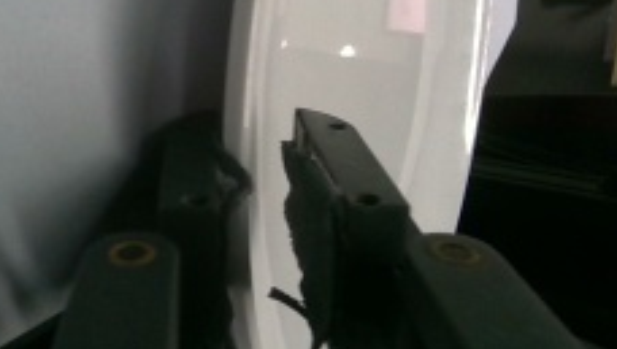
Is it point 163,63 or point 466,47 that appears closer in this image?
point 163,63

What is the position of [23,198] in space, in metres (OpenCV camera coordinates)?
(-0.038, 0.003, 0.074)

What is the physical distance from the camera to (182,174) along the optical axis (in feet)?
0.251

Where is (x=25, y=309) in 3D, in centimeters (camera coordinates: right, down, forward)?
(-4.0, 1.9, 8.0)

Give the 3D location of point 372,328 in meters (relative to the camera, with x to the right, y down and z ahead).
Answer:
(0.008, 0.019, 0.079)

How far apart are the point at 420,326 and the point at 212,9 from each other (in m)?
0.067

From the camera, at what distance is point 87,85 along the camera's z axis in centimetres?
8.1

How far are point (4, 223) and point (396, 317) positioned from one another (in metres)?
0.052

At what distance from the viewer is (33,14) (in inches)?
2.74

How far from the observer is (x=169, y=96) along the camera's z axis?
0.085 m

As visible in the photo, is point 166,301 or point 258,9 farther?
point 258,9

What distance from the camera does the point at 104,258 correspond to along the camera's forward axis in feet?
0.206

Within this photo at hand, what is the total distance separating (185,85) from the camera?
0.292ft

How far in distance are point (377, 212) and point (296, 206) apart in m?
0.020

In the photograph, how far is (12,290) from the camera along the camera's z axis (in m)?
0.077

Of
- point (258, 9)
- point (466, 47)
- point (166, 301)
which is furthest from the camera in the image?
point (466, 47)

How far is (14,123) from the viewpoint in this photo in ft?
0.231

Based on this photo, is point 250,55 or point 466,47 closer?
point 250,55

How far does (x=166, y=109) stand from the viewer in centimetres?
8.6

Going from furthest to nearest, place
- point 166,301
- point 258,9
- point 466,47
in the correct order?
point 466,47
point 258,9
point 166,301

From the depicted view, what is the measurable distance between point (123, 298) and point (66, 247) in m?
0.032

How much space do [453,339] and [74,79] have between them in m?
0.057

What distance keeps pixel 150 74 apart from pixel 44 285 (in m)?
0.036
